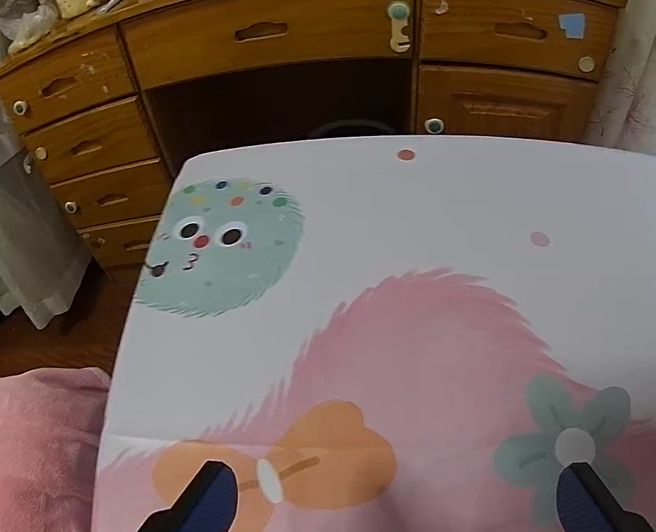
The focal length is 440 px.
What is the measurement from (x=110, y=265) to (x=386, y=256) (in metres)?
1.075

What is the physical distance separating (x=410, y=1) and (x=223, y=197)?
0.508m

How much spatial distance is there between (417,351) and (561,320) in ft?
0.266

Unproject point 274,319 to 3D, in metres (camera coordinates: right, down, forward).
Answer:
(-0.029, 0.027, 0.228)

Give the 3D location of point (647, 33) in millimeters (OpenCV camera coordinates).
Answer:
(471, -407, 484)

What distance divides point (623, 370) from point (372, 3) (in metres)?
0.636

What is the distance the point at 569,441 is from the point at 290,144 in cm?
27.9

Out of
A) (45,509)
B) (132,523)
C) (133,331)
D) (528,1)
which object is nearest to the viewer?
(132,523)

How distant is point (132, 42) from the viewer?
649 mm

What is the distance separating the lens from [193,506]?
8.7cm

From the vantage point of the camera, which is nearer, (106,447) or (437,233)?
(106,447)

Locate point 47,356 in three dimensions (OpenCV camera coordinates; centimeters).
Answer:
(-79.6, 20.5, 102.3)

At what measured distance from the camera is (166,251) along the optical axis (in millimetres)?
274

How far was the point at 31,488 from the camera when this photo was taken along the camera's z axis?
0.318 m

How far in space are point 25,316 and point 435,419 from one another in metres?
1.357

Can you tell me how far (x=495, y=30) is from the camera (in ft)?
1.992

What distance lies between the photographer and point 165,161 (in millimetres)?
864

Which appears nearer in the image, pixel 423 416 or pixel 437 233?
pixel 423 416

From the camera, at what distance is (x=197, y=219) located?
0.289 metres

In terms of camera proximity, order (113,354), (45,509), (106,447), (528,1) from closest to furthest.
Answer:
(106,447), (45,509), (528,1), (113,354)

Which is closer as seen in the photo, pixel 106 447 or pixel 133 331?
pixel 106 447

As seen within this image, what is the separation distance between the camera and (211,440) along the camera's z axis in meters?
0.188

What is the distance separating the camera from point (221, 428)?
0.628 feet
